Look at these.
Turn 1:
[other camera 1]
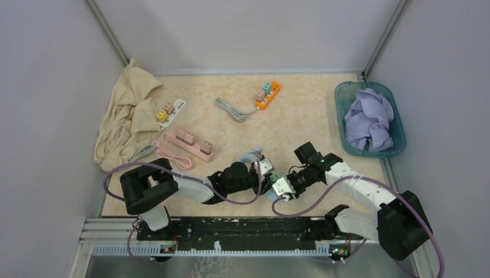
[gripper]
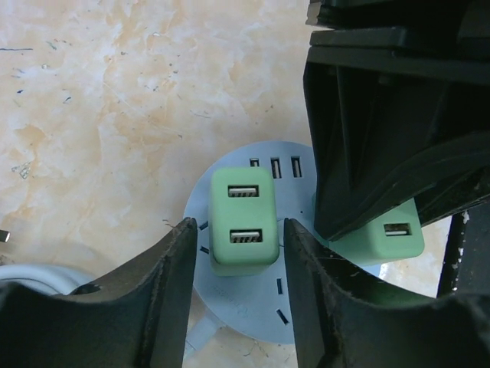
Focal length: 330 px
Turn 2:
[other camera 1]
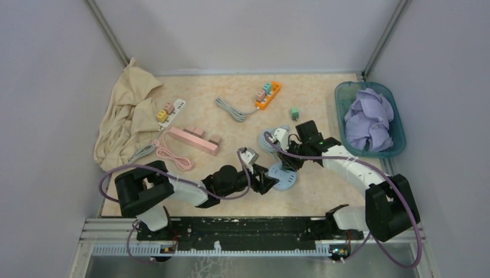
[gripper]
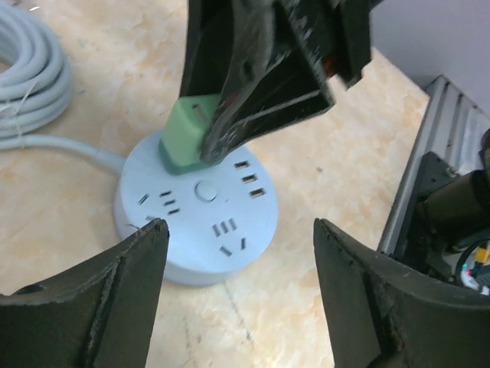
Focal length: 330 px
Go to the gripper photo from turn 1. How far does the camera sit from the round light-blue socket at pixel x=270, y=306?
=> roughly 0.163 m
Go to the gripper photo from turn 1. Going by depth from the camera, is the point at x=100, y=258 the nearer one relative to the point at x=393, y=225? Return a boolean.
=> false
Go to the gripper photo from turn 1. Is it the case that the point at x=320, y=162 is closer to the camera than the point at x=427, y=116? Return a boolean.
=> false
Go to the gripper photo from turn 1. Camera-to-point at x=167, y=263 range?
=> roughly 0.093 m
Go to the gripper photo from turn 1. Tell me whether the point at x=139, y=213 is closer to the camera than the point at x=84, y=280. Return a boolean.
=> false
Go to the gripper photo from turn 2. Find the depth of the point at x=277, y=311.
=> roughly 0.236 m
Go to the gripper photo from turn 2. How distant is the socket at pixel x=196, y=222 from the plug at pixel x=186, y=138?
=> roughly 0.053 m
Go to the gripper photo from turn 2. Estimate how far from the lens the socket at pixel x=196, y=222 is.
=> roughly 0.202 m
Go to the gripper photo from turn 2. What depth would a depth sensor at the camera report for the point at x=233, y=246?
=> roughly 0.206 m
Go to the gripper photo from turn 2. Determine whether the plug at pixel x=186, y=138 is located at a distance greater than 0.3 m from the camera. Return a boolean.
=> false
